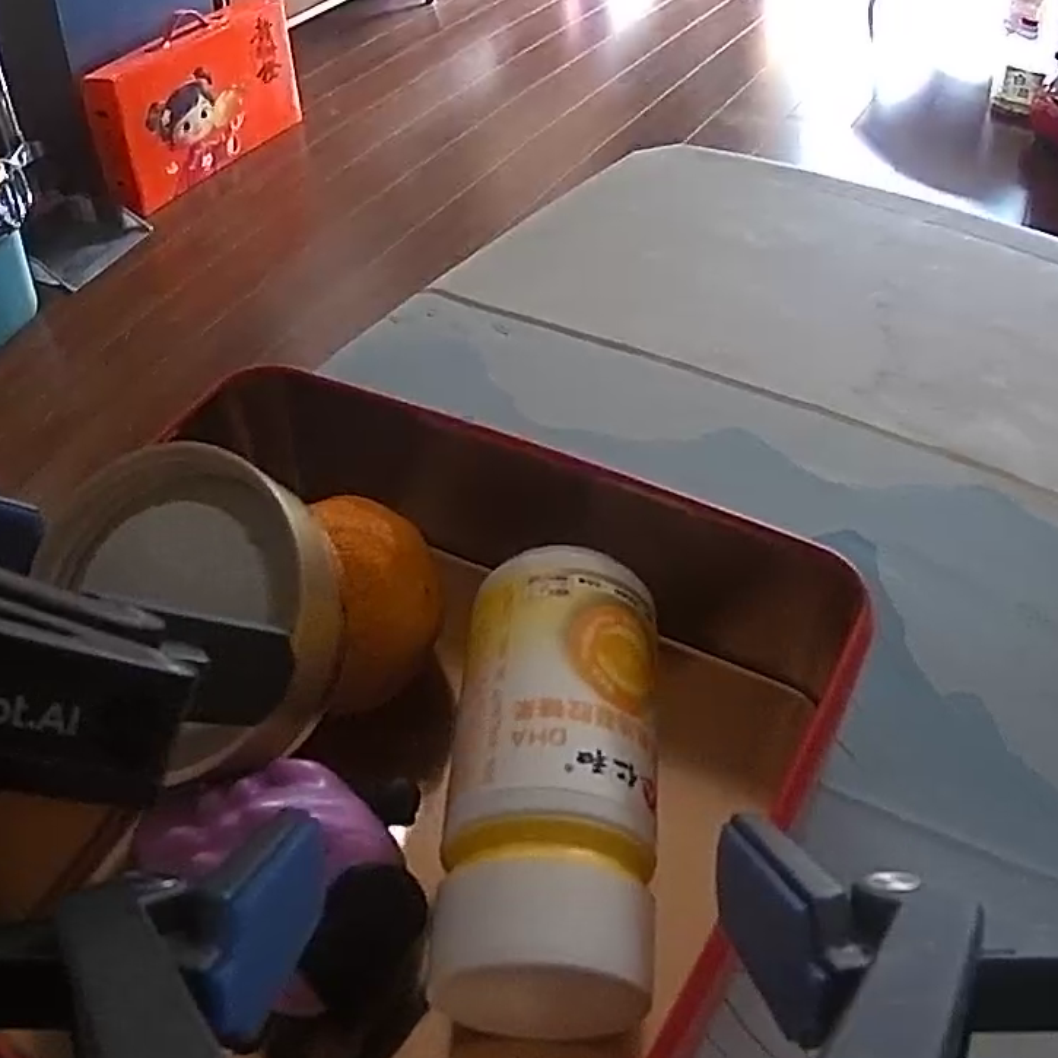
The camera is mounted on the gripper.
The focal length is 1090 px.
The breadth of the yellow-white bottle at [543, 912] is about 1.6 inches.
Seen from the camera, of the red box at [202, 95] and the yellow-white bottle at [543, 912] the further one is the red box.
The distance of the yellow-white bottle at [543, 912] from the red box at [202, 95] is about 83.9 inches.
